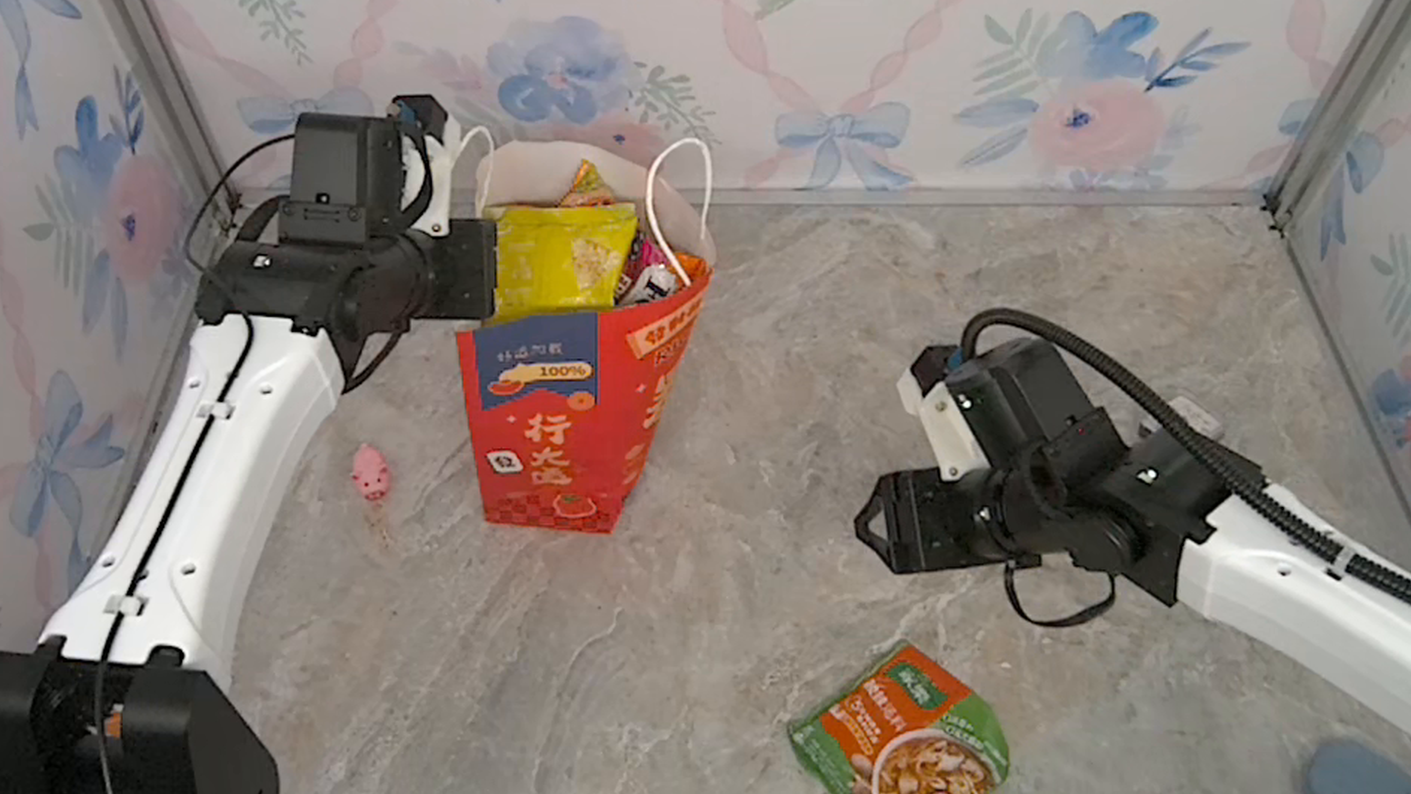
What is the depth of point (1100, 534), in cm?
56.9
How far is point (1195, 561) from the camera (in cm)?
54.4
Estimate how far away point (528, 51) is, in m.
1.13
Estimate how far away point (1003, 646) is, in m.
0.91
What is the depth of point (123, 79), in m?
1.08
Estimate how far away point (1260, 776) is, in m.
0.85
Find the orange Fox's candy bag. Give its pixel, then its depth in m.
(646, 274), 0.875 m
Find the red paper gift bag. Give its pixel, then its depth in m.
(571, 410), 0.858 m
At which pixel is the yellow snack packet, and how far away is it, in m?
(550, 259), 0.865 m
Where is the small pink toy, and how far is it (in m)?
(371, 471), 0.987 m
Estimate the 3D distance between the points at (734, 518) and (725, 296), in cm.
25.5
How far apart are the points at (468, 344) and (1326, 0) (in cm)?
88.4
